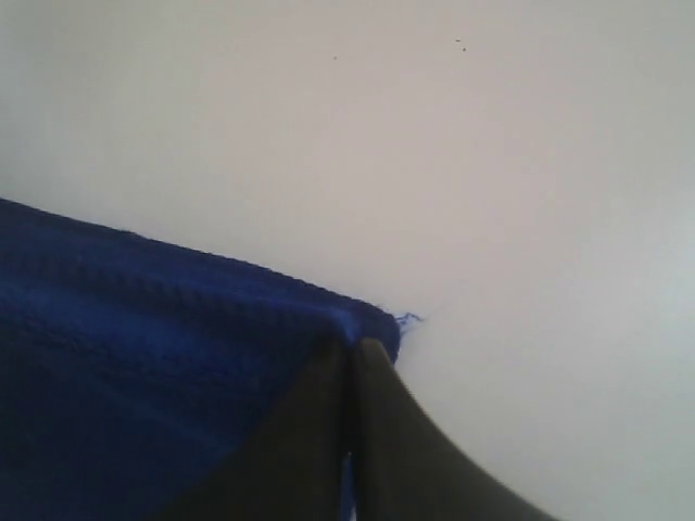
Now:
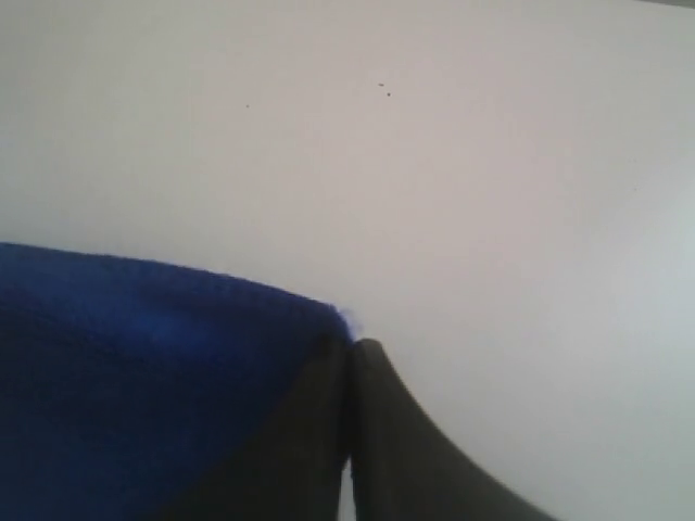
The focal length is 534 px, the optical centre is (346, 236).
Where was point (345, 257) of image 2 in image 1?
[414, 195]
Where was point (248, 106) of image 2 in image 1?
[324, 58]
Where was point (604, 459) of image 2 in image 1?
[642, 372]
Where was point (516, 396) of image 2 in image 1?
[565, 317]
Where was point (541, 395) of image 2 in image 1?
[588, 317]
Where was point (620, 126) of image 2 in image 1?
[673, 84]
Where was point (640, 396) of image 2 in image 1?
[677, 322]
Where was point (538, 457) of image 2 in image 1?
[583, 367]
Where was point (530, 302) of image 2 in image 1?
[581, 239]
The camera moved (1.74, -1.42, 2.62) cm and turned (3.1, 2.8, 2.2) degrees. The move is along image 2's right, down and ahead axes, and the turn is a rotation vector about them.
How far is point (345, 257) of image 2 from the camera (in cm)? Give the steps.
Same point in image 1: (414, 195)
Lens distortion: small
Without the rotation = (414, 195) rotated by (-3.1, -2.8, -2.2) degrees = (386, 222)
Parallax in x = 386 - 345 = 41 px
Pixels from centre = 386 - 346 = 40 px
Depth = (focal length * move right - pixels from centre * move ahead) / parallax = (534 * 1.74 - 40 * 2.62) / 41 = (929.16 - 104.8) / 41 = 824.36 / 41 = 20.1 cm
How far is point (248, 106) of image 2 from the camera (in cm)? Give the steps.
Same point in image 1: (324, 58)
Lens distortion: small
Without the rotation = (324, 58) rotated by (-3.1, -2.8, -2.2) degrees = (292, 90)
Parallax in x = 292 - 248 = 44 px
Pixels from centre = 292 - 346 = -54 px
Depth = (focal length * move right - pixels from centre * move ahead) / parallax = (534 * 1.74 - (-54) * 2.62) / 44 = (929.16 - (-141.48)) / 44 = 1070.64 / 44 = 24.3 cm
